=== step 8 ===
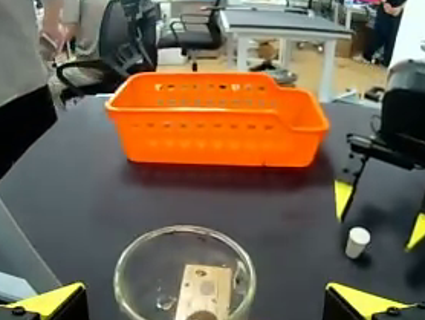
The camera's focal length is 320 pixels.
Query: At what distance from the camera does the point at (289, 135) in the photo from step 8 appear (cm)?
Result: The camera is 40.0 centimeters from the point at (289, 135) in the photo from step 8.
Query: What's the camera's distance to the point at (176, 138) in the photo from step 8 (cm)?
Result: About 41.7 centimeters from the camera.
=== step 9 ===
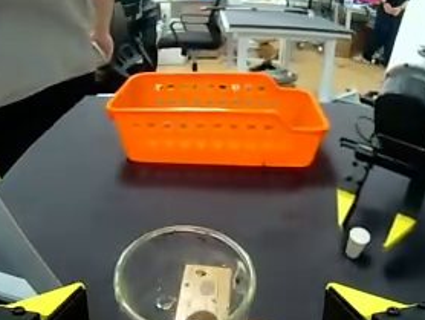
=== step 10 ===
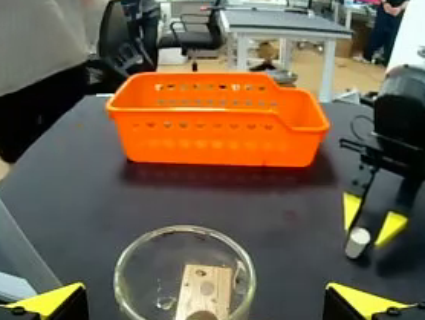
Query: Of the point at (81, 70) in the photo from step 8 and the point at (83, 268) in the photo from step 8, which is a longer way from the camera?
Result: My answer is the point at (81, 70) in the photo from step 8.
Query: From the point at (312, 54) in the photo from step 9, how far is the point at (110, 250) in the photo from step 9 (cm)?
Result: The distance is about 433.5 centimeters.
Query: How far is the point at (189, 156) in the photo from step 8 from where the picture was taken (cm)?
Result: I'd say 43.8 centimeters.
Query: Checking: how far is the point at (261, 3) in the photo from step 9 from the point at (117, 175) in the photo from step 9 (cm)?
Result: About 331.9 centimeters.
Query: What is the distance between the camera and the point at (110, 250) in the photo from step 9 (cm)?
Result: Close to 31.6 centimeters.
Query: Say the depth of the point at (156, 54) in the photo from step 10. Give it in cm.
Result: Estimated at 247.7 centimeters.
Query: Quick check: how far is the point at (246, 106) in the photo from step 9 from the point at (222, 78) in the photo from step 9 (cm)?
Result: Looks like 6.1 centimeters.
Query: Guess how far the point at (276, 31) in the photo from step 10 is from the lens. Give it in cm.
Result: About 158.0 centimeters from the camera.
